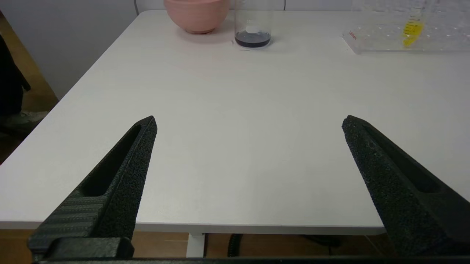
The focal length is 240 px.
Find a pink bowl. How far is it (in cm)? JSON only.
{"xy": [198, 15], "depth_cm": 46.4}
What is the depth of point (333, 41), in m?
0.48
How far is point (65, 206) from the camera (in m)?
0.07
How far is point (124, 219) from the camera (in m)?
0.08
